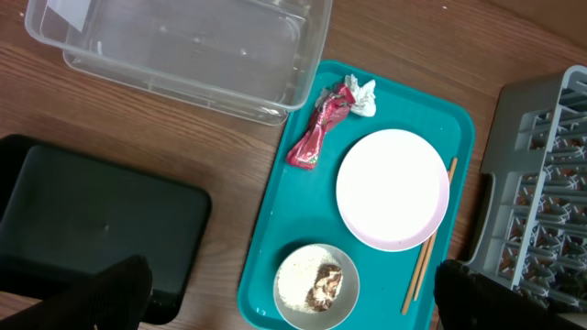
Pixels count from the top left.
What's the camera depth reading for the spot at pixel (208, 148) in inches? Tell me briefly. 17.2 inches, roughly.
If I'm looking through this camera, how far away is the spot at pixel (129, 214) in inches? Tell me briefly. Estimated at 16.3 inches.
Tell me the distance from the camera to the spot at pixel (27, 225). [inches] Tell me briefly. Roughly 15.5 inches.
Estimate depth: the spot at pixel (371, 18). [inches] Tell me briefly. 19.1 inches, roughly.
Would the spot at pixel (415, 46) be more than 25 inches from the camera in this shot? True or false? false
